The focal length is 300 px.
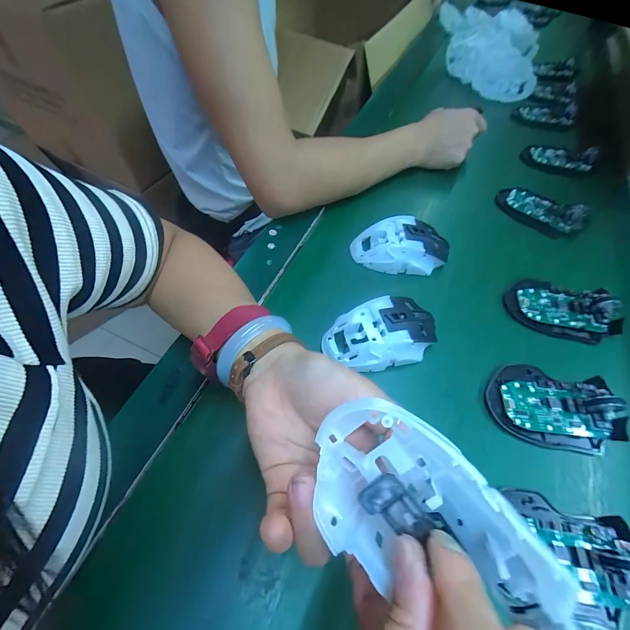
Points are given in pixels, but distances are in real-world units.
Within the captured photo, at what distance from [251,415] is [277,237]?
25.4cm

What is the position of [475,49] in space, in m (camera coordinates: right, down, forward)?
(0.334, -0.554, 0.631)

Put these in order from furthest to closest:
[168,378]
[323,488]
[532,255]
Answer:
[532,255], [168,378], [323,488]

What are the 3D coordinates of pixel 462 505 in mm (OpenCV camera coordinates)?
(68, 89, 138)

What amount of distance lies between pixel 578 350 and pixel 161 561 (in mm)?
432

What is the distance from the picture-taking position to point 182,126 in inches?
17.20

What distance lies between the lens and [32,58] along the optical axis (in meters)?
0.653

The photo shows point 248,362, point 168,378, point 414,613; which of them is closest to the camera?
point 414,613

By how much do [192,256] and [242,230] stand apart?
12.41 inches

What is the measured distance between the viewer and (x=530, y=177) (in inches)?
19.34

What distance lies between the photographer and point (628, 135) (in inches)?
17.92

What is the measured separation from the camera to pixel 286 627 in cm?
20.7

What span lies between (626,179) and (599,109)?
33.1 centimetres

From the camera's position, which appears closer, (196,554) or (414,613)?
(414,613)

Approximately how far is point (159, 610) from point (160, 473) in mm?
86

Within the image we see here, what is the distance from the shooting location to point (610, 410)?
0.268 metres

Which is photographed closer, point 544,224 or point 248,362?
point 248,362

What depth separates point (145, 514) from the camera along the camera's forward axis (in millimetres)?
229

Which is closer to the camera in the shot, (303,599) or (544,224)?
(303,599)

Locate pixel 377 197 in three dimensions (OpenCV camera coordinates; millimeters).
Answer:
(89, -170, 433)

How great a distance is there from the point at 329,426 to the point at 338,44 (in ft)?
2.497

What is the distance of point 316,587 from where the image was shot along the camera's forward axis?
0.220 m

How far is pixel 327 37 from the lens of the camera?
58.7 cm
